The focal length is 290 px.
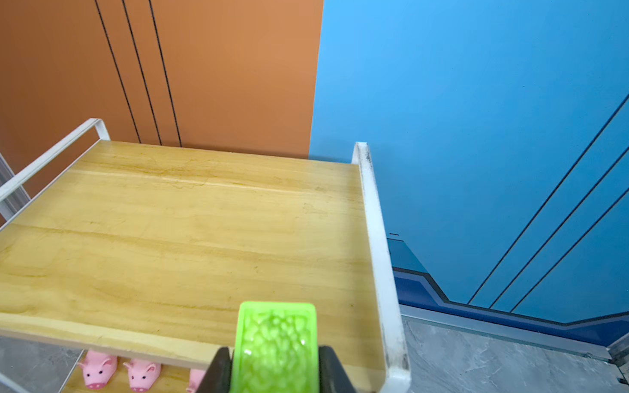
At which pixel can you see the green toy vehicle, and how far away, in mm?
(275, 334), 87 mm

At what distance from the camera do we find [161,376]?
0.960 feet

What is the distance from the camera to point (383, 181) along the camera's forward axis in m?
0.443

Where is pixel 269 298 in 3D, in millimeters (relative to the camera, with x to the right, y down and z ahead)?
(-30, 62, 185)

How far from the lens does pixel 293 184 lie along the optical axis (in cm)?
27.2

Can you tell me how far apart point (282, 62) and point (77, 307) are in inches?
11.99

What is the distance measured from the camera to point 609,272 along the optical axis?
499 millimetres

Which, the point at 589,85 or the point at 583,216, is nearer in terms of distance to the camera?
the point at 589,85

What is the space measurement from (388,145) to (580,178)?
0.235 metres

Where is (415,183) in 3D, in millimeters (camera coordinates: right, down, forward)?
(141, -18, 439)

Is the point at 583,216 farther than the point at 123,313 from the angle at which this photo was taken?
Yes

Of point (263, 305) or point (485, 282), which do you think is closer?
point (263, 305)

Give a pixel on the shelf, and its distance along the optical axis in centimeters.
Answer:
(163, 237), 20.9 centimeters

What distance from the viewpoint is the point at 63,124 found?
1.409 feet

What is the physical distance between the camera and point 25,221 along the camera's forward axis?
7.96 inches

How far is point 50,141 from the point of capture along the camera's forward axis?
0.455 m

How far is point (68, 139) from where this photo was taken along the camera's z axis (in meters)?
0.245

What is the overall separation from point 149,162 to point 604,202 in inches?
21.96

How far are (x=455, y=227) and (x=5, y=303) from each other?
520 mm
